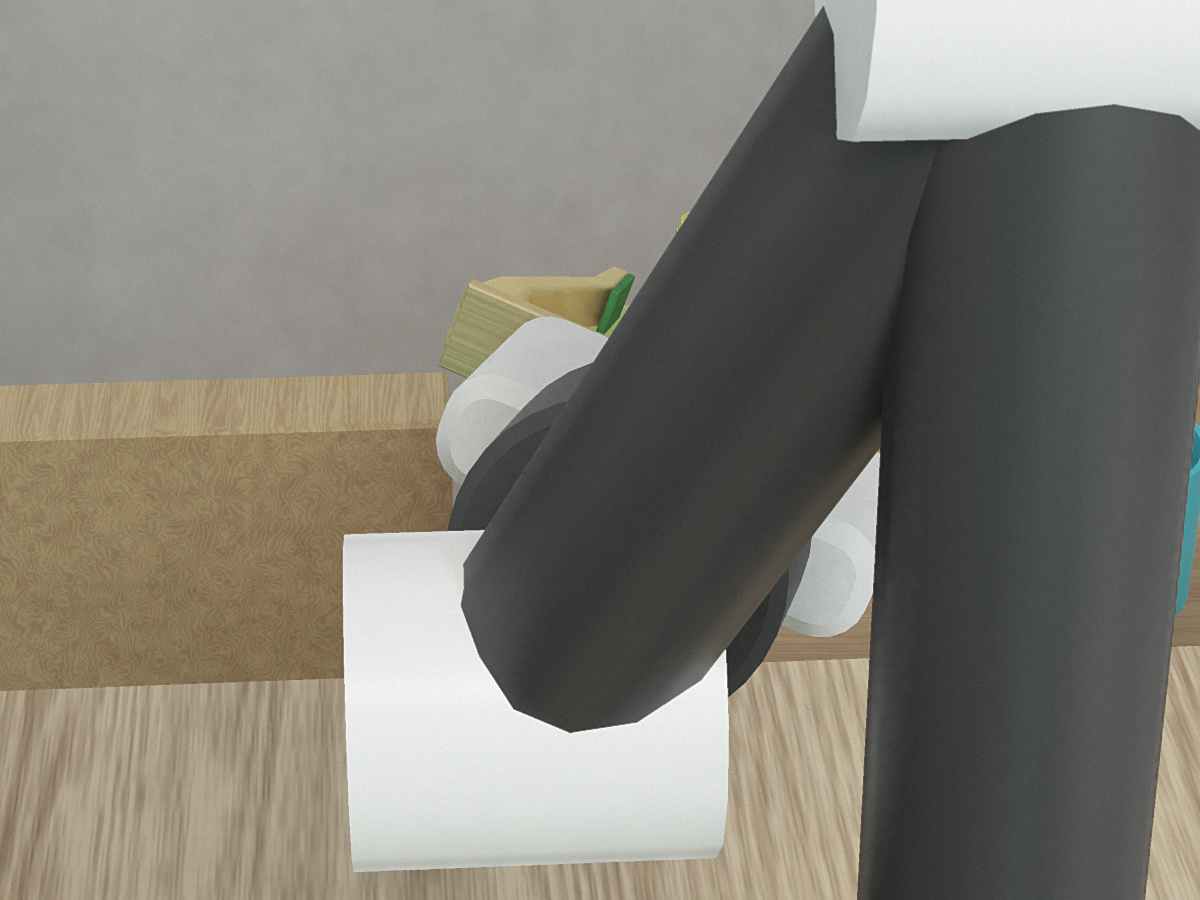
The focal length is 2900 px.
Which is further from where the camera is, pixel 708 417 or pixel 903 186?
pixel 708 417

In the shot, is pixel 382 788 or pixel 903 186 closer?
pixel 903 186

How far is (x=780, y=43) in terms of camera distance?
2557 mm

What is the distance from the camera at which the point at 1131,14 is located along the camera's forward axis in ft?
1.156

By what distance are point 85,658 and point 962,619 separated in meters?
1.548

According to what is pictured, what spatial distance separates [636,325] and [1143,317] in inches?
3.17

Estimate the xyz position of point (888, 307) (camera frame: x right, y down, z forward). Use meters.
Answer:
(0.039, -0.019, 0.396)

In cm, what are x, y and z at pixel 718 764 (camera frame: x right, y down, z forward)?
(1.9, 5.1, 46.6)

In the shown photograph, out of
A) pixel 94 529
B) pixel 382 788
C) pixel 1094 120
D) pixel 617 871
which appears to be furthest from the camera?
pixel 94 529

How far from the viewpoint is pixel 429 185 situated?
8.626ft

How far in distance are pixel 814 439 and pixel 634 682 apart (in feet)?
0.198

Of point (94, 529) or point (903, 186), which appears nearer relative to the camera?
point (903, 186)

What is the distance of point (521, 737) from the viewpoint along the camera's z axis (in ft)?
1.517

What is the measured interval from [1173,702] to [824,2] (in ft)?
2.691

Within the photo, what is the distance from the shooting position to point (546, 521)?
44.5 cm

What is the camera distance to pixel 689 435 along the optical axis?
419 millimetres

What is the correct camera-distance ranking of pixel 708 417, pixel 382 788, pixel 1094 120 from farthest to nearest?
pixel 382 788 → pixel 708 417 → pixel 1094 120

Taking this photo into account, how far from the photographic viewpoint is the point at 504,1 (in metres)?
2.533

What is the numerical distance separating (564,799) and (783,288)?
4.26 inches

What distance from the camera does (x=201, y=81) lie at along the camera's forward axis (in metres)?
2.571

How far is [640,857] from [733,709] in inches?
26.77

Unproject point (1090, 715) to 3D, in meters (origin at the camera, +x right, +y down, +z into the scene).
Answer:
(0.069, 0.037, 0.406)

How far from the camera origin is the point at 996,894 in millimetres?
418
